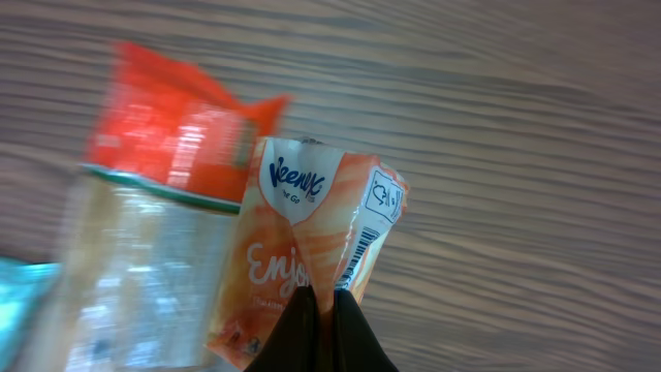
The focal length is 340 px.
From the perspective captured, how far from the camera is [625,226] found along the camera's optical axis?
236 mm

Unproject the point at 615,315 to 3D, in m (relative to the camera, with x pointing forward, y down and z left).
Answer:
(0.234, 0.093, -0.203)

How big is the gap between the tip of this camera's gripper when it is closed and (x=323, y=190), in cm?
3.3

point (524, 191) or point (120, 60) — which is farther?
point (524, 191)

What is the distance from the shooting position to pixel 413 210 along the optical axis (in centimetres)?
20.9

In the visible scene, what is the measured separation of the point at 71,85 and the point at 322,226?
17.3 centimetres

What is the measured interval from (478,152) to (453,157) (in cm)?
1.8

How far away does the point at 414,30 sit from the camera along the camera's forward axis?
0.690 ft

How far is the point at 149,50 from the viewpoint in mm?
183

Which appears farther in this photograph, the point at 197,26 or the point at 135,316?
the point at 197,26

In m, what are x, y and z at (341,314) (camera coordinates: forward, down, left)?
(0.074, 0.029, -0.003)

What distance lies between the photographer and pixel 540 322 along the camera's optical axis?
22.4cm

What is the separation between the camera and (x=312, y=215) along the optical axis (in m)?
0.095

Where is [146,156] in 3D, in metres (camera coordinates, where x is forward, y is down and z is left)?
(0.148, -0.013, 0.081)

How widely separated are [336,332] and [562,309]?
230 millimetres

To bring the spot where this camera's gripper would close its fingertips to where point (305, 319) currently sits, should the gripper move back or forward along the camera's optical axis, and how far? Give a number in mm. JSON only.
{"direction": "back", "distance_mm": 22}

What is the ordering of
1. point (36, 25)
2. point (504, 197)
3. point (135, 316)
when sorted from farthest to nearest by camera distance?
point (504, 197), point (36, 25), point (135, 316)

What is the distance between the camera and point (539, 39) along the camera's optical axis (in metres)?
0.226

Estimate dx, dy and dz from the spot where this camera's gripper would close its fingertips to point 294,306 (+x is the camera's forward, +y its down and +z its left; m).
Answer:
(-0.016, -0.006, 0.007)

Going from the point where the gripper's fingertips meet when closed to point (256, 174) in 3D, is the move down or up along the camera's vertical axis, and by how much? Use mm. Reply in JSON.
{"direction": "up", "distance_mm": 38}

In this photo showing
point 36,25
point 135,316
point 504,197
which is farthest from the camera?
point 504,197

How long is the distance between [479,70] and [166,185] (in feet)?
0.654

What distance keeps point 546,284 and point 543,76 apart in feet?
0.463

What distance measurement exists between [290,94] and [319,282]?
0.445 ft

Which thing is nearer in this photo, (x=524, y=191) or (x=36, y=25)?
(x=36, y=25)

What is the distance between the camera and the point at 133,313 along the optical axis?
0.152m

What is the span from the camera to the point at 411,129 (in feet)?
0.687
